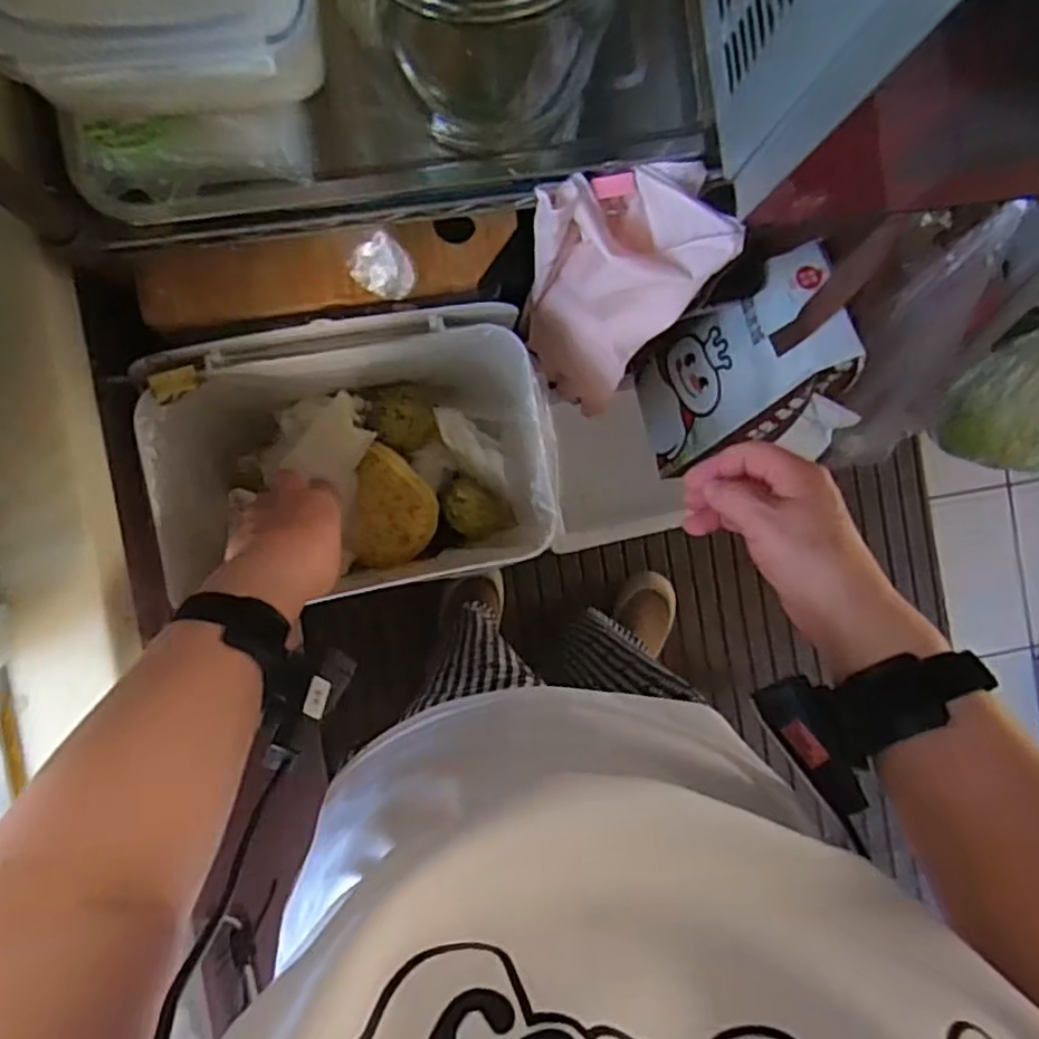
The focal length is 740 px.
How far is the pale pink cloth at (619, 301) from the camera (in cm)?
53.6
